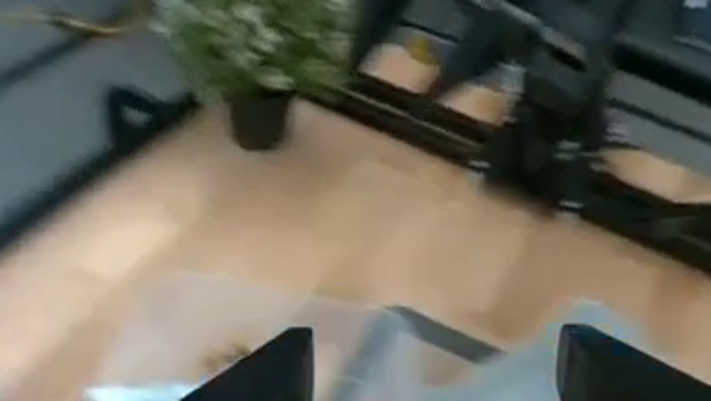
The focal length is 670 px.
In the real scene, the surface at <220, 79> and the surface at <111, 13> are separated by 229.6 centimetres, point to point.
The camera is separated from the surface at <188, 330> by 54.0 centimetres.
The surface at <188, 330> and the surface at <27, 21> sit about 239.0 centimetres from each other.
